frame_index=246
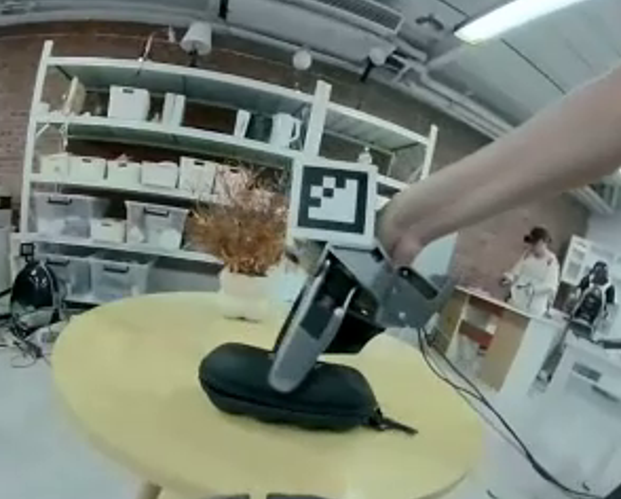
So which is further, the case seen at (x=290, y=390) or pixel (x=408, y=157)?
Pixel (x=408, y=157)

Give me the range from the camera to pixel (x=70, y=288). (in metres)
1.85 metres

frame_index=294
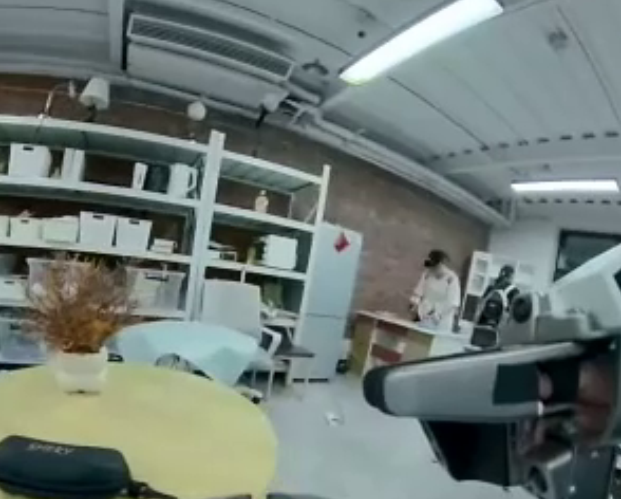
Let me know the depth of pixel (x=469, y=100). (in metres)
2.96 metres

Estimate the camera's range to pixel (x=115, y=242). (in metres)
2.01 metres

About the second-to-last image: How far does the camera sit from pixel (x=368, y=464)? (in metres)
0.21 metres

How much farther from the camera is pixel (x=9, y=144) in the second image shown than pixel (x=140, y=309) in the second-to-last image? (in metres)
1.42 metres

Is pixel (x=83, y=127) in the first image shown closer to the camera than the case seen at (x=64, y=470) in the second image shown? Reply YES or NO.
NO

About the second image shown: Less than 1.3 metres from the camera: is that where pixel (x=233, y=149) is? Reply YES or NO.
NO

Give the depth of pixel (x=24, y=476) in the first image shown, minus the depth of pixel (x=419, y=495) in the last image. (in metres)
-0.71 metres

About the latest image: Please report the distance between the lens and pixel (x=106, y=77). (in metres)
2.36 metres

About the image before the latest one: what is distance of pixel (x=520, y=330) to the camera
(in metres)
2.46 metres

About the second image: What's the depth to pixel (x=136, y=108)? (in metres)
2.59 metres

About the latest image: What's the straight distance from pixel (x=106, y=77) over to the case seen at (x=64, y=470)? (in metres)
3.11 metres

